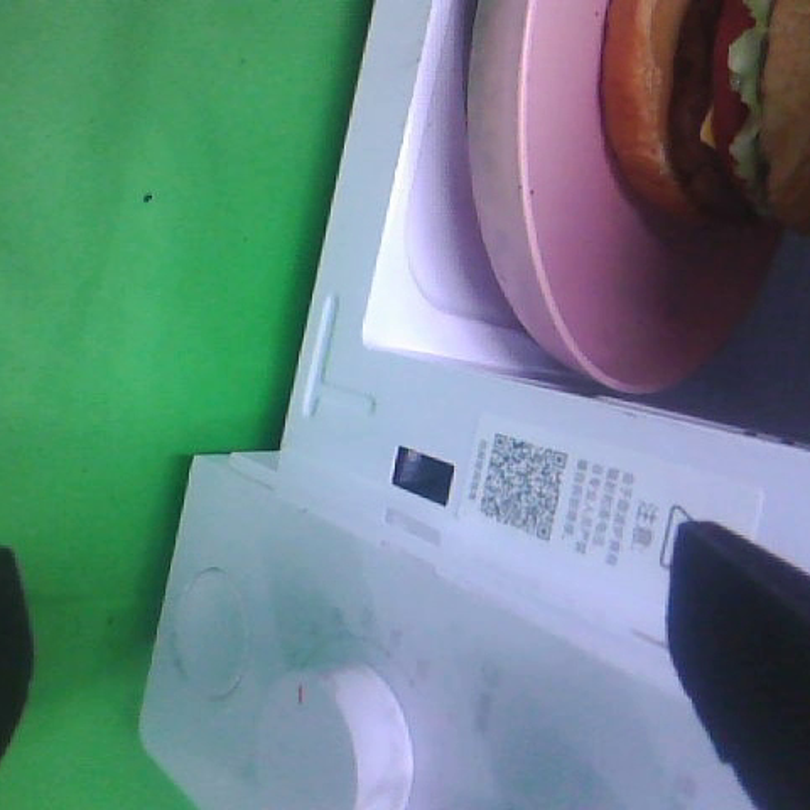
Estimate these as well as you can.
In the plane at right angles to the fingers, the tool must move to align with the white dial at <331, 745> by 0 inches left and 3 inches down.
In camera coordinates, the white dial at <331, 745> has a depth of 7 inches.
